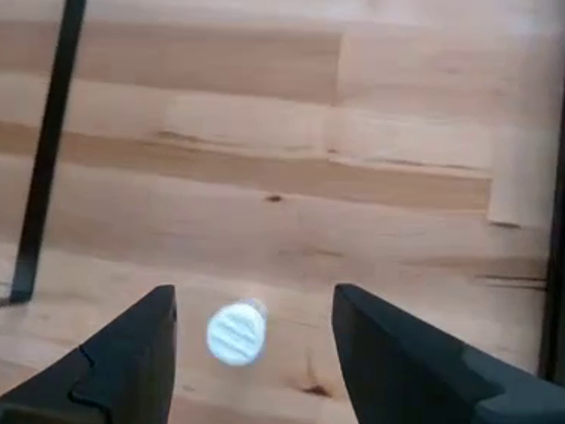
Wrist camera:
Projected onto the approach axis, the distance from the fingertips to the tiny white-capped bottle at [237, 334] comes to 97 millimeters.
